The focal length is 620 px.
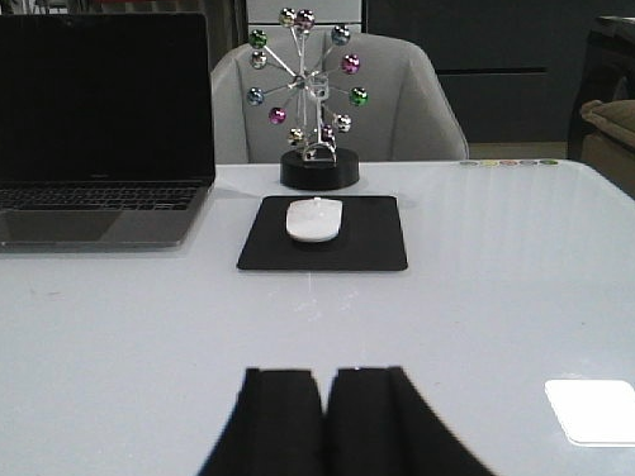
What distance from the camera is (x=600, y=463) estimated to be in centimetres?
35.3

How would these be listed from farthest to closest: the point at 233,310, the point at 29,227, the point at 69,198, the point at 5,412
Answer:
the point at 69,198 → the point at 29,227 → the point at 233,310 → the point at 5,412

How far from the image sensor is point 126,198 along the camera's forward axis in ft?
2.453

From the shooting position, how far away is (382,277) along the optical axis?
0.567 metres

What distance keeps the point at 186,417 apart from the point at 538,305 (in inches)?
11.65

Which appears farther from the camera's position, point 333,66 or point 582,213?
point 333,66

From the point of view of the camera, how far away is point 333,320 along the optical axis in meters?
0.500

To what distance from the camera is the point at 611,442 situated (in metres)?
0.369

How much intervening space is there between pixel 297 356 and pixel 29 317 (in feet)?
0.757

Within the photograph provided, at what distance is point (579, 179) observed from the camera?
2.646 feet

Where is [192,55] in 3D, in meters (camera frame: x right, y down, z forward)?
(-0.154, -0.225, 0.773)

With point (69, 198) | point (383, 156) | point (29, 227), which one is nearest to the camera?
point (29, 227)

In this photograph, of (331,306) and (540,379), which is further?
(331,306)

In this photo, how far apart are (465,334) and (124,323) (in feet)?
0.884

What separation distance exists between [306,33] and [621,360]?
50.7 centimetres

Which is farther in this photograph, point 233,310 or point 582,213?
point 582,213

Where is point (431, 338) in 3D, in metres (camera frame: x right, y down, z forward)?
(0.087, 0.077, 0.474)

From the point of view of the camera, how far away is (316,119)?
81.8 cm

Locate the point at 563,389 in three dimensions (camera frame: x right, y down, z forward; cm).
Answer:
(16.2, 10.0, 41.4)

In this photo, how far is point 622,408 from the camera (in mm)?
396

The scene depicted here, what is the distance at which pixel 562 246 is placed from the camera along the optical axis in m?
0.619

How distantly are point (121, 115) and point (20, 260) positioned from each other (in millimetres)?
257

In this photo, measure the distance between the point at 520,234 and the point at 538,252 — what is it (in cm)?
4.3
